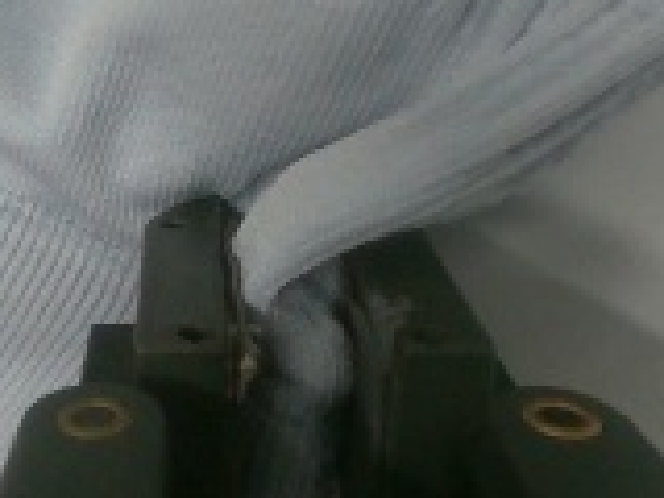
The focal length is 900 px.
### Please report the distance between the lens and the spot at (541, 363).
(1) 0.14 m
(2) 0.07 m
1

### Judging from the image, how far is the spot at (151, 226) from the spot at (541, 363)?
(1) 0.07 m
(2) 0.14 m
1

### Depth of the spot at (188, 188) from the viewer?
(1) 0.02 m
(2) 0.03 m
(3) 0.10 m
(4) 0.05 m
3

### Quick one: depth of the spot at (43, 89)?
(1) 0.21 m
(2) 0.43 m
(3) 0.10 m
3

### How far away does the spot at (151, 226) sit from the point where this was shot?
(1) 0.14 m
(2) 0.10 m
2

### How far into the scene is the spot at (566, 118), counting from the camera?
(1) 0.14 m
(2) 0.29 m
(3) 0.09 m
(4) 0.20 m
3

### distance camera the spot at (43, 80)
(1) 0.10 m
(2) 0.20 m
1

